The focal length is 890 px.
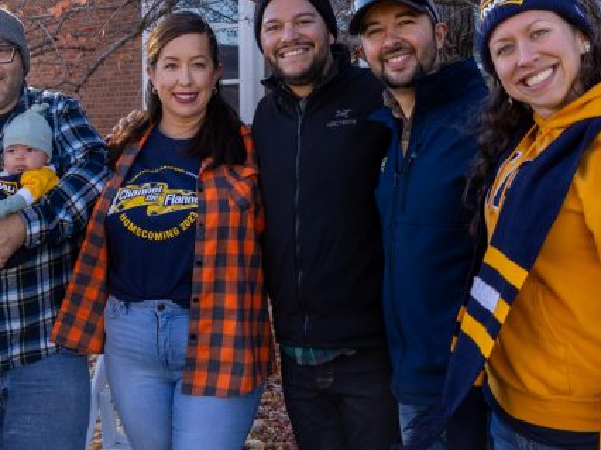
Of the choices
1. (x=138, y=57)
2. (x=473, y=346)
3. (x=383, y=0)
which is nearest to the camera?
(x=473, y=346)

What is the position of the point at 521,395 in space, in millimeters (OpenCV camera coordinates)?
(520, 402, 2143)

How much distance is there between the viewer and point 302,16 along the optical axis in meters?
2.84

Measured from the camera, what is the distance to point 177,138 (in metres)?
3.01

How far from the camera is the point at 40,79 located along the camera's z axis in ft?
27.7

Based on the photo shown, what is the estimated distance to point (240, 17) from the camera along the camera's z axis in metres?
9.28

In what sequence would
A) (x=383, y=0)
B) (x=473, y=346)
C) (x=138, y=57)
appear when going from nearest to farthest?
(x=473, y=346), (x=383, y=0), (x=138, y=57)

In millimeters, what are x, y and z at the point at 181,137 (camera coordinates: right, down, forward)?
(-406, -298, 3006)

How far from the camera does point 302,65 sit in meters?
2.83

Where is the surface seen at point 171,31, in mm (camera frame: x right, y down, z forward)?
(-430, -644, 2923)

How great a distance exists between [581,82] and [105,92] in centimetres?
1004

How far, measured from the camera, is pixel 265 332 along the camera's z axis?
2.97m

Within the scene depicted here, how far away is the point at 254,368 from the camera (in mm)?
2880

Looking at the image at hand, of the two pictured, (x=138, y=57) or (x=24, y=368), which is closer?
(x=24, y=368)

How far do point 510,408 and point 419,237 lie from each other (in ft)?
1.85

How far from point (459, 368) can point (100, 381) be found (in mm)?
2261

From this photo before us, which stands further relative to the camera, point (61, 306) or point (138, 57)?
point (138, 57)

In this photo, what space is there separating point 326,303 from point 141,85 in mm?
8902

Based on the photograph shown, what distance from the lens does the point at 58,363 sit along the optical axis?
9.70ft

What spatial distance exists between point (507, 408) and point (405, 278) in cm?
51

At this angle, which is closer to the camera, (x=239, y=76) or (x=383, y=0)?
(x=383, y=0)

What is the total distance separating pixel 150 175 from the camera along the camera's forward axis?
2952 mm

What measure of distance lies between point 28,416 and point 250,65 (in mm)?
8025
